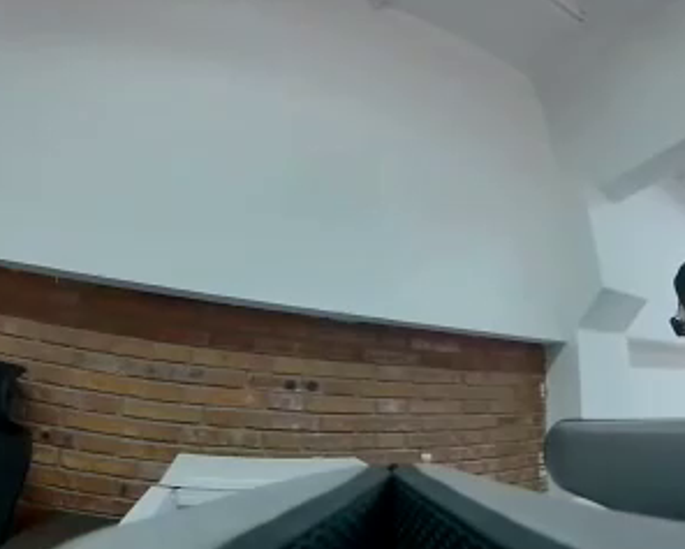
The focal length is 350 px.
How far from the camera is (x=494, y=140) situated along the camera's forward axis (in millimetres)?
1590

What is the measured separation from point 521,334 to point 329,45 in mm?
1512

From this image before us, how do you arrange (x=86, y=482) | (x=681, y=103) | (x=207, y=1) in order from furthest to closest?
(x=207, y=1) → (x=681, y=103) → (x=86, y=482)

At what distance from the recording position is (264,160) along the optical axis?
1.170 m

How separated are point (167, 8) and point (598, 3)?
2230mm

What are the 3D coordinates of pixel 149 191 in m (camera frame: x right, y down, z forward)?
(-0.597, -0.259, 1.024)

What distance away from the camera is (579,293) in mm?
1308

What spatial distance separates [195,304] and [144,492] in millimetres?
593

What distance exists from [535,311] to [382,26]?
1.599 metres

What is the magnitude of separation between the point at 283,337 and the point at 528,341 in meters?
1.028

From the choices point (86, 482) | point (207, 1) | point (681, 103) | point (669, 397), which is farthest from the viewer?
point (669, 397)

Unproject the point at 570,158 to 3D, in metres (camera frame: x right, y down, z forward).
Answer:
(1.196, -0.645, 1.592)

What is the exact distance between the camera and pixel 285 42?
1369 mm

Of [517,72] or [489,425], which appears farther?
[517,72]

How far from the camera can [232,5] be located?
1356mm

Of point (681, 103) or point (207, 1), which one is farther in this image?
point (207, 1)

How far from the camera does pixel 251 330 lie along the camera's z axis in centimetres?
111.7

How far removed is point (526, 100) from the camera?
1826mm

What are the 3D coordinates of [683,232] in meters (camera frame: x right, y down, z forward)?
(2.889, -0.420, 2.163)

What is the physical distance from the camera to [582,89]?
1.553m

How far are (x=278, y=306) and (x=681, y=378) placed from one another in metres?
2.784

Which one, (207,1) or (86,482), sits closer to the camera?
(86,482)

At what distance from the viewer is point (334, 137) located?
1.287m
